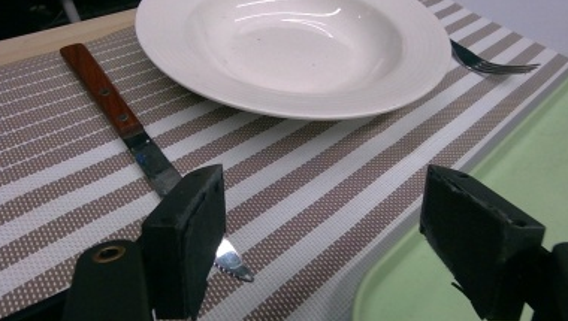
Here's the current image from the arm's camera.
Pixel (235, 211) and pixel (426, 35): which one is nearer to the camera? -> pixel (235, 211)
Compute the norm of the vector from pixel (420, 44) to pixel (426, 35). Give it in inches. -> 0.5 inches
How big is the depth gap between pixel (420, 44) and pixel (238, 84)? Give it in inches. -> 1.6 inches
